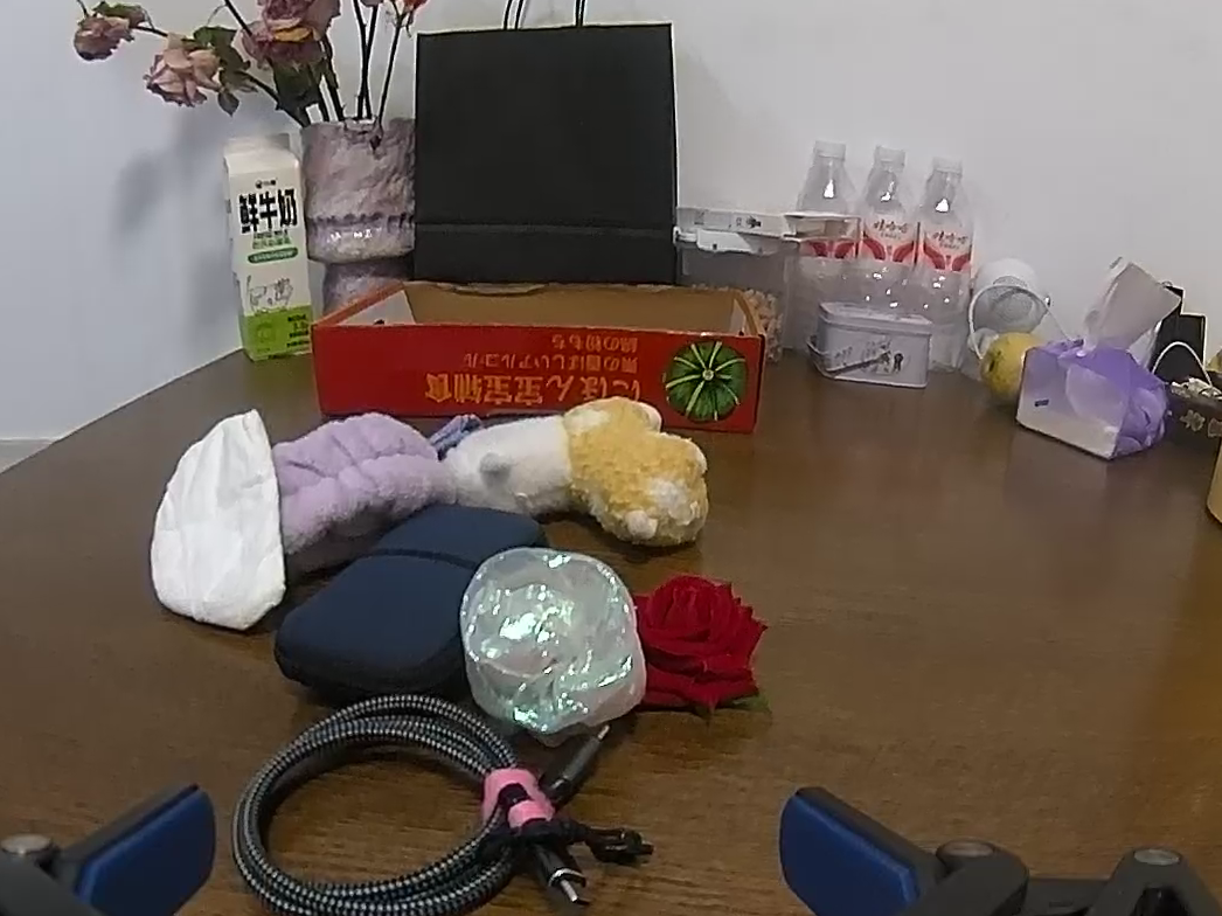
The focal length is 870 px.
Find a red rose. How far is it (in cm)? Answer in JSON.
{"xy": [698, 640], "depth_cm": 30.1}
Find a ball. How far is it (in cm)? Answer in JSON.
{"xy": [552, 640], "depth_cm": 25.9}
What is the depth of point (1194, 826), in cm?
22.3
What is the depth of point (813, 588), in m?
0.383
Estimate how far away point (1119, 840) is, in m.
0.224
